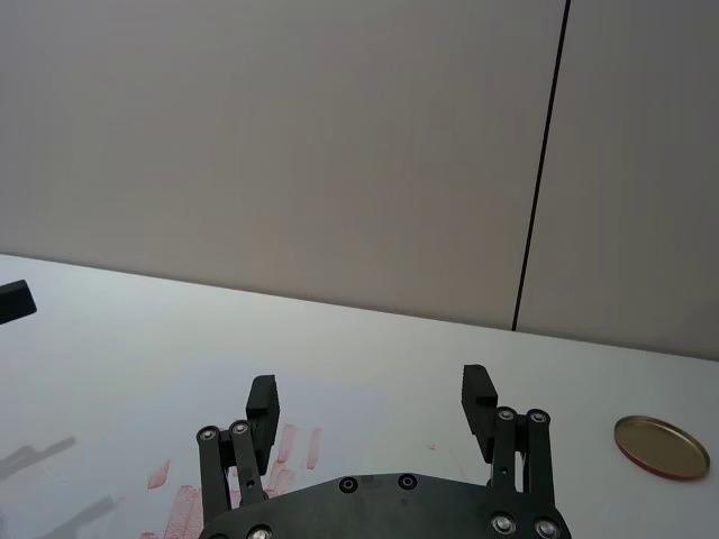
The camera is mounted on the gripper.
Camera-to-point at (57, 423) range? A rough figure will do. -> 374mm
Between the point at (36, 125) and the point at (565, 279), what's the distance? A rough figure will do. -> 721mm
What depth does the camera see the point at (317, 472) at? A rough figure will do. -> 340mm
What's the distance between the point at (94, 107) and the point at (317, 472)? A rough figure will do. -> 536mm
